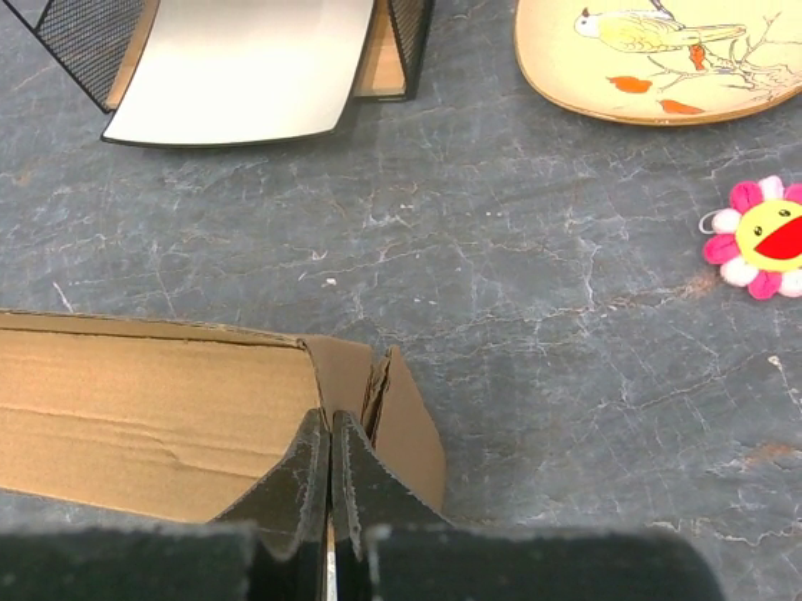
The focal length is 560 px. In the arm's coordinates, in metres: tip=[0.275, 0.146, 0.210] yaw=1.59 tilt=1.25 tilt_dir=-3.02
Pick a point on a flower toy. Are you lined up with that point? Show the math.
Flower toy: pixel (755, 247)
Spot straight below the gripper: (438, 498)
Error right in the picture ≈ 0.185 m
Error up in the picture ≈ 0.123 m
Picture right, in the arm's axes = (cos(yaw), sin(yaw)) = (cos(1.59), sin(1.59)) = (-0.019, 1.000)
Picture up, in the arm's axes = (-sin(yaw), cos(yaw)) = (-1.000, -0.019)
Move = error right × picture right + error up × picture up = 0.185 × (-0.019, 1.000) + 0.123 × (-1.000, -0.019) = (-0.127, 0.183) m
New position = tip + move = (0.275, 0.146) + (-0.127, 0.183) = (0.148, 0.329) m
Length of the move = √((-0.127)² + 0.183²) = 0.223 m
Lined up (within 0.02 m)? 0.223 ≥ 0.02, so no
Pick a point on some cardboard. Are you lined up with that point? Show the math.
Cardboard: pixel (139, 416)
Spot straight below the gripper: (438, 498)
Error right in the picture ≈ -0.076 m
Error up in the picture ≈ 0.012 m
Picture right, in the arm's axes = (cos(yaw), sin(yaw)) = (cos(1.59), sin(1.59)) = (-0.019, 1.000)
Picture up, in the arm's axes = (-sin(yaw), cos(yaw)) = (-1.000, -0.019)
Move = error right × picture right + error up × picture up = -0.076 × (-0.019, 1.000) + 0.012 × (-1.000, -0.019) = (-0.011, -0.076) m
New position = tip + move = (0.275, 0.146) + (-0.011, -0.076) = (0.264, 0.070) m
Length of the move = √((-0.011)² + (-0.076)²) = 0.077 m
Lined up (within 0.02 m)? 0.077 ≥ 0.02, so no
